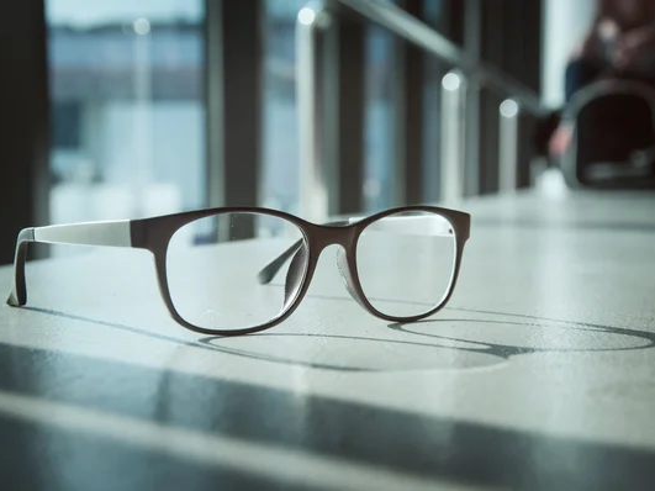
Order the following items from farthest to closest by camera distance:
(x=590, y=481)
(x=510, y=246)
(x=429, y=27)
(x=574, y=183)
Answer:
(x=574, y=183) > (x=429, y=27) > (x=510, y=246) > (x=590, y=481)

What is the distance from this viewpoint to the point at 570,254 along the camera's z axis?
104 cm

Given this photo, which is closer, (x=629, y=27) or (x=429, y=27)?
(x=429, y=27)

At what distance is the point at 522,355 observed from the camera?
1.30ft

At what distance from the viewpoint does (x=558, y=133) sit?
3.99m

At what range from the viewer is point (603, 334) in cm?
46

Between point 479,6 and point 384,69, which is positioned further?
point 479,6

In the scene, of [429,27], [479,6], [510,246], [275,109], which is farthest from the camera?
[479,6]

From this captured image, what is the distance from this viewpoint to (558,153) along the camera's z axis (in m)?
3.90

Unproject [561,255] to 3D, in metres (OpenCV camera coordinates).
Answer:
(0.29, 0.01, 1.02)

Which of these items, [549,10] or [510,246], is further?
[549,10]

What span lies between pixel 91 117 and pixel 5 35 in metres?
5.96

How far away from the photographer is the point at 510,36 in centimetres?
510

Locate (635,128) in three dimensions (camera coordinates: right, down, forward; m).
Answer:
(1.25, -0.47, 3.39)

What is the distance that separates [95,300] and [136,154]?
5571 millimetres

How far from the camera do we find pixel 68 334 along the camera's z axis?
443 mm

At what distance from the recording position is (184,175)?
472 cm

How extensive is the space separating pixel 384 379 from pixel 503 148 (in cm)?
379

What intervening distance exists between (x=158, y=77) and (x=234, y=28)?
489 cm

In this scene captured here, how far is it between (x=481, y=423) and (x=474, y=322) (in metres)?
0.22

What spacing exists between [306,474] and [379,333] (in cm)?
23

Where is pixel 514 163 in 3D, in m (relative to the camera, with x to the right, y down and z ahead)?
(0.91, -0.40, 4.09)

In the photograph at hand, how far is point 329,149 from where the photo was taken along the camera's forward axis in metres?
2.31
